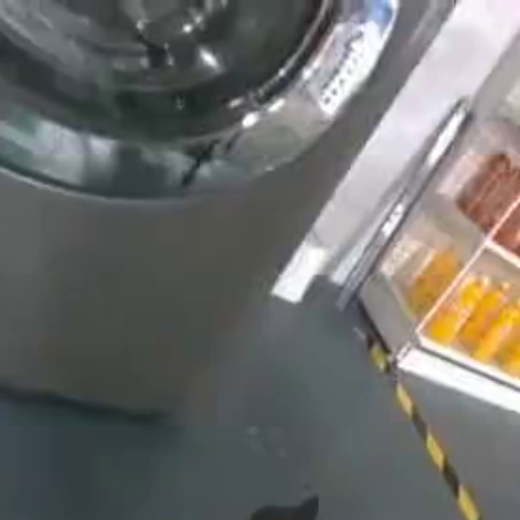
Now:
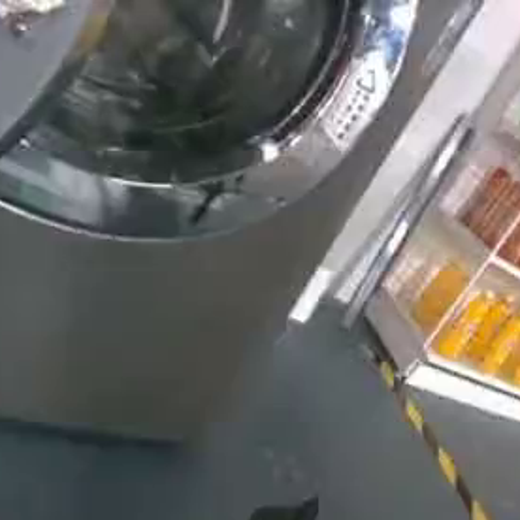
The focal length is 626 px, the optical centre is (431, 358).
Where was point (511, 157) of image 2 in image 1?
[511, 142]
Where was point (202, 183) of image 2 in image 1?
[188, 147]
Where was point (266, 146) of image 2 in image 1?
[248, 108]
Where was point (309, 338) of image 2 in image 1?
[302, 319]
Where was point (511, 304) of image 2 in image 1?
[507, 291]
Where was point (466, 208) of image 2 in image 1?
[463, 192]
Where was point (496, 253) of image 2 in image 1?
[492, 238]
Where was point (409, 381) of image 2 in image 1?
[401, 365]
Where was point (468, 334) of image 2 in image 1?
[462, 319]
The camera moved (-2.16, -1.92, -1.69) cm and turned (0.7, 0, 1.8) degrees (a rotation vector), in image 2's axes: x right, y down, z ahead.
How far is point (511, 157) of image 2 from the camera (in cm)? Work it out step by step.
Match in image 1: (511, 142)
Lens distortion: small
With the camera's turn undone = (511, 142) rotated by (-0.7, 0, -1.8) degrees = (504, 148)
Parallax in y = 148 - 157 = -9 px, too small to triangulate
Depth by eye ≈ 165.3 cm
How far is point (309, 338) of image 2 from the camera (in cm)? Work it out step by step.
Match in image 1: (302, 319)
Lens distortion: small
With the camera's turn undone = (302, 319) rotated by (-0.7, 0, -1.8) degrees = (301, 331)
Parallax in x = 301 - 309 = -8 px, too small to triangulate
Depth by eye ≈ 167.3 cm
